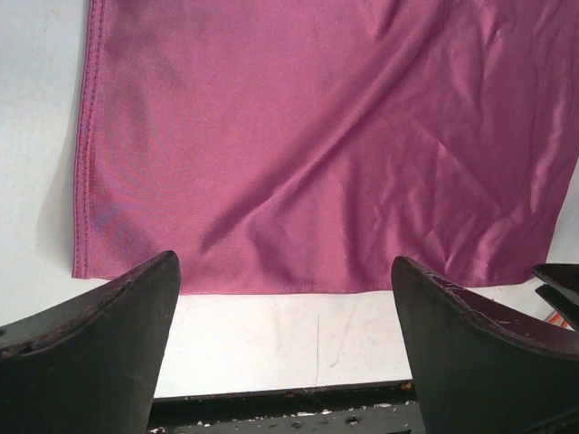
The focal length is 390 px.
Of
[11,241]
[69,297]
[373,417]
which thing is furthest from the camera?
[373,417]

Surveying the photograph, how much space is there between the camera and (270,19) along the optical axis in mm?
235

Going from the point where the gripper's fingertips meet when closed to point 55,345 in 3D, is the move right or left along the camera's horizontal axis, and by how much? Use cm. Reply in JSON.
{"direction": "left", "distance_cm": 4.1}

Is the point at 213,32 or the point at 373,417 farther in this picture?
the point at 373,417

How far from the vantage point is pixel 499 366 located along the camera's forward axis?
0.074 m

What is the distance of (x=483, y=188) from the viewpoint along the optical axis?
372 millimetres

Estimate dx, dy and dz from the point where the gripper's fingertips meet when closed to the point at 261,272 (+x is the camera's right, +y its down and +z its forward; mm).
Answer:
(-18, 23, 137)

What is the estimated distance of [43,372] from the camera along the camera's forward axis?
0.068 meters

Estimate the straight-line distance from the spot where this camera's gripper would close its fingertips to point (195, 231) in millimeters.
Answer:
120

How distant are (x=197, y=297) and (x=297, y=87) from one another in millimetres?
159

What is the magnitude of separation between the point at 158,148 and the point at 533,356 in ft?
0.698

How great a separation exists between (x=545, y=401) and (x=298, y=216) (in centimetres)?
23.1

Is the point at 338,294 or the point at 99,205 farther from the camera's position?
the point at 338,294

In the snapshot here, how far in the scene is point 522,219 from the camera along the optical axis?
41.5 centimetres

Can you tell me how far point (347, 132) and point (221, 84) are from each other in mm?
99

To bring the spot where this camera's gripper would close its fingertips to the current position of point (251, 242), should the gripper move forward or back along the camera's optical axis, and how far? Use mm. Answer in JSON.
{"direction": "forward", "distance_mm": 125}

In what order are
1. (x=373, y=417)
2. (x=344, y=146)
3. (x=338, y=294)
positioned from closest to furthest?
(x=344, y=146) < (x=338, y=294) < (x=373, y=417)

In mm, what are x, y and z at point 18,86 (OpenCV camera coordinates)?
(-135, -65, 190)

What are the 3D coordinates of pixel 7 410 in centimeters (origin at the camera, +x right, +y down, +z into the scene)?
(-4.5, 3.1, 6.1)

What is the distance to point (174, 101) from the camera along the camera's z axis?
8.87 inches

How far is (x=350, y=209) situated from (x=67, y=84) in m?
0.206

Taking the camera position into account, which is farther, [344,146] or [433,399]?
[344,146]

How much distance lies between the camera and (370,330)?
1.193 ft

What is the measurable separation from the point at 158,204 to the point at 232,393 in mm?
173

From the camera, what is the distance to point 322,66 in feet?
0.852

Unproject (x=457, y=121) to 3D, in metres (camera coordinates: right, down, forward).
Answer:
(0.142, -0.081, 0.330)

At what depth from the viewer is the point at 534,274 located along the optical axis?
1.511 ft
